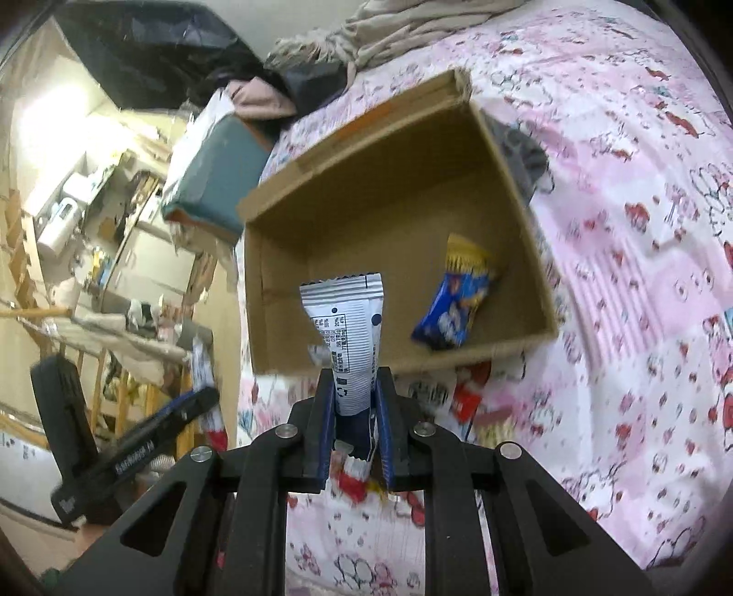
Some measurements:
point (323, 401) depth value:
9.4 centimetres
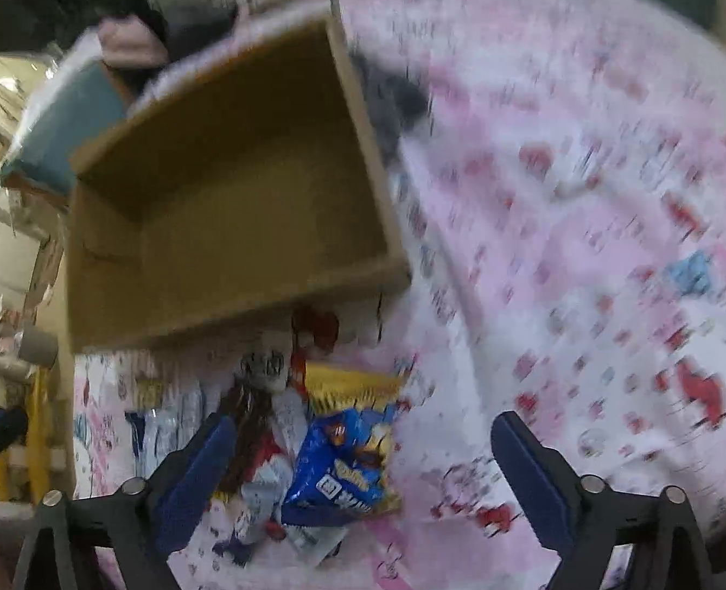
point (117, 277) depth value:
27.7 centimetres
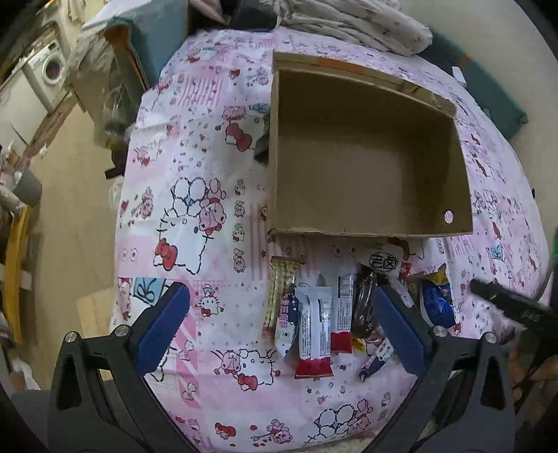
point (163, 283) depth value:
23.0 centimetres
